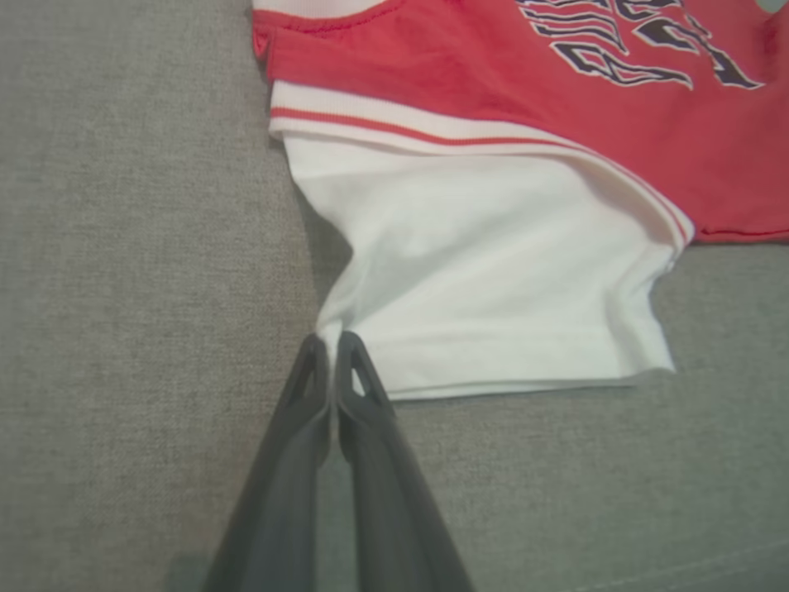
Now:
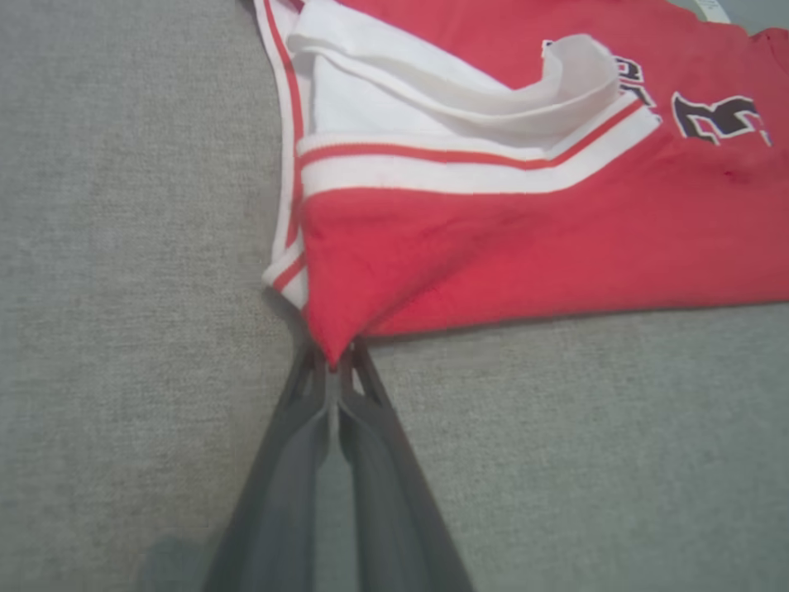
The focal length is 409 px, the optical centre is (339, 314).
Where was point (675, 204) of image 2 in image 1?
[676, 141]
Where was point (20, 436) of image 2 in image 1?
[77, 266]
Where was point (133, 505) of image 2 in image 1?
[166, 329]
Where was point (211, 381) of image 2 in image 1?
[237, 241]
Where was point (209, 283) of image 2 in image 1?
[240, 166]
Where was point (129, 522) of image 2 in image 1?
[162, 342]
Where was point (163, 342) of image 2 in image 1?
[199, 207]
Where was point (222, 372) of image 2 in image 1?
[247, 235]
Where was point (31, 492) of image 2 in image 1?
[83, 309]
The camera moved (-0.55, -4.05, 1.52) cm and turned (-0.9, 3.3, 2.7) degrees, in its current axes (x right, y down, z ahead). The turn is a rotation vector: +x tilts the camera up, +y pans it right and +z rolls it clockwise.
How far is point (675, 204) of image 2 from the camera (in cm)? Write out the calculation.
Match in image 1: (676, 141)
Lens distortion: too large to triangulate
Depth ≈ 16.7 cm
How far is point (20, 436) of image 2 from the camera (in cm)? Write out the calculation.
Match in image 1: (77, 266)
Lens distortion: too large to triangulate
Depth ≈ 9.4 cm
